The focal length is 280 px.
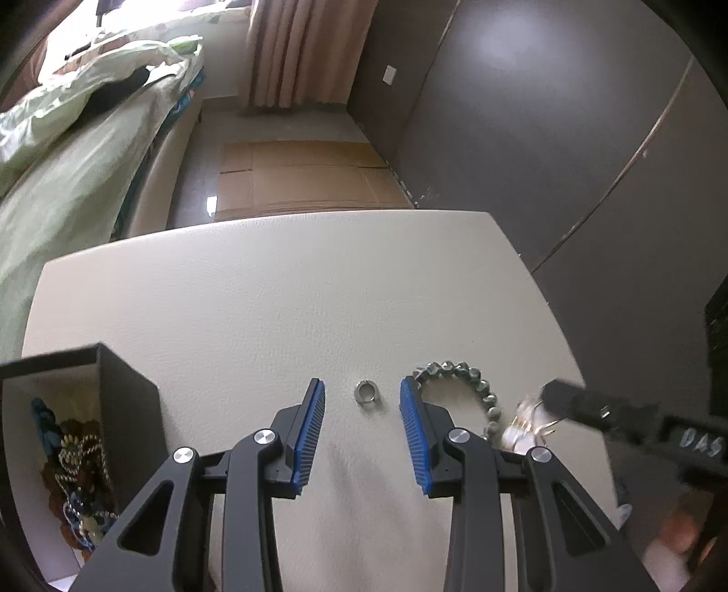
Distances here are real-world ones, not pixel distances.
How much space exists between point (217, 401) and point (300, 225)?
5.18 inches

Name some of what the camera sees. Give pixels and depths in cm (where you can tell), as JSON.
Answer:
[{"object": "small silver ring", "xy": [366, 393]}, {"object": "dark wardrobe wall", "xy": [546, 137], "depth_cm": 42.3}, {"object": "black jewelry box", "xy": [68, 437]}, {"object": "dark beaded bracelet", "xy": [460, 374]}, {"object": "white table", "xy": [273, 292], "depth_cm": 16.1}, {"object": "pale flower brooch", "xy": [523, 428]}]

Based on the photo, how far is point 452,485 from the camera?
0.203ft

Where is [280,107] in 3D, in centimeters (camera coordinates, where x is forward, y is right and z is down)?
(111.0, -42.8, -105.0)

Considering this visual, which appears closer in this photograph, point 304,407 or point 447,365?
point 304,407

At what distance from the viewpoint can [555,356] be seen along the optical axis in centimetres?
18.9

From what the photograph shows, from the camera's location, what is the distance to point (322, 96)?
1158 millimetres

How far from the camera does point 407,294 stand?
18.4cm

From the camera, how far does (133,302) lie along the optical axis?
0.130 metres

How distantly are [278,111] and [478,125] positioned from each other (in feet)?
3.656

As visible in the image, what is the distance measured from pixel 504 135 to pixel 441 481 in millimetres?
747

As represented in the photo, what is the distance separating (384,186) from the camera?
3.235 ft

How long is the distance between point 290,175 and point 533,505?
1.056 m

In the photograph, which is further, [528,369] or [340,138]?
[340,138]

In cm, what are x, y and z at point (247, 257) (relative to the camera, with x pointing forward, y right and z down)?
(16.8, -7.5, -3.5)

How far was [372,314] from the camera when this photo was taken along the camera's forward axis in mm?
170

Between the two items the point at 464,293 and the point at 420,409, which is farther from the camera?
the point at 464,293

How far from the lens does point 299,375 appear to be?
140 mm
